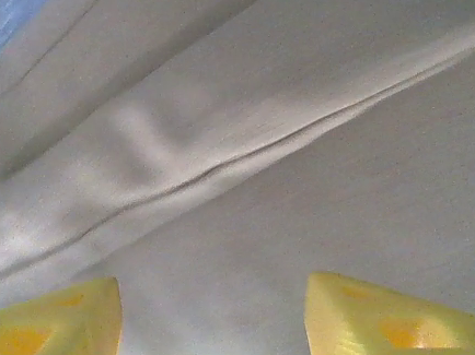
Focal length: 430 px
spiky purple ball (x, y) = not visible
